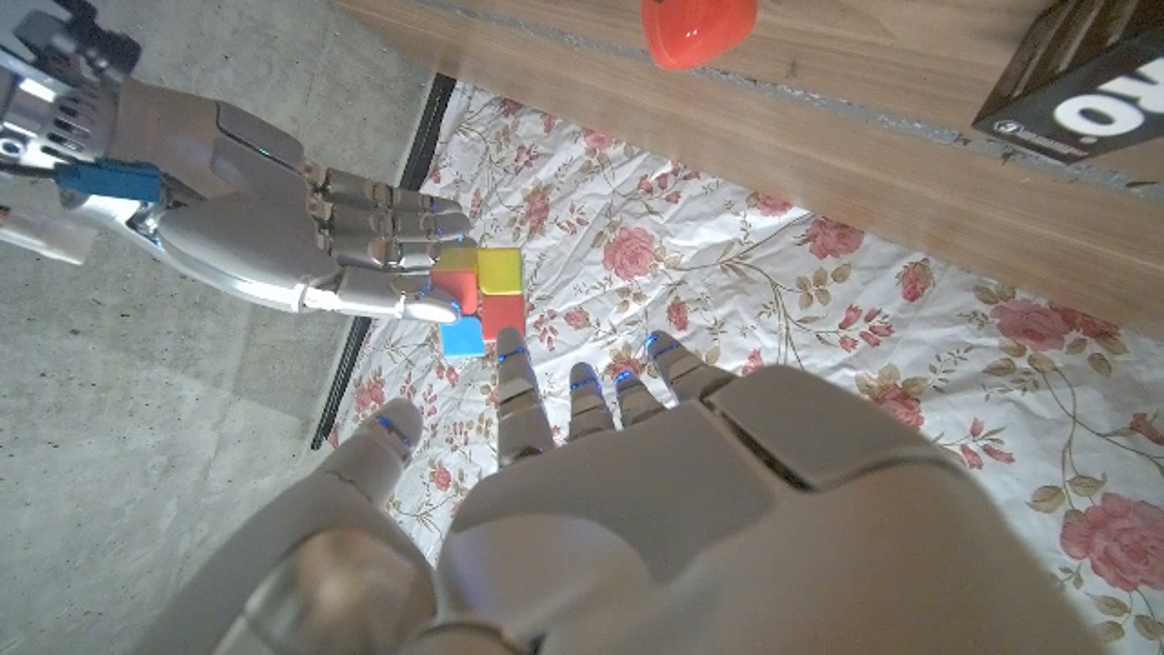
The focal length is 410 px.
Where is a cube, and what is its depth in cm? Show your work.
Location: (499, 261)
Edge pixels: (477, 274), (521, 271)
Span in the image = √((521 − 477)² + (274 − 271)²) = 44 px
True span ≈ 2.5 cm
Depth = focal length × true span / span in the image = 410 × 2.5 / 44 = 23.3 cm
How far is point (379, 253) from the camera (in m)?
0.266
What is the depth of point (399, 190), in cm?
29.6
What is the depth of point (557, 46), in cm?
42.2
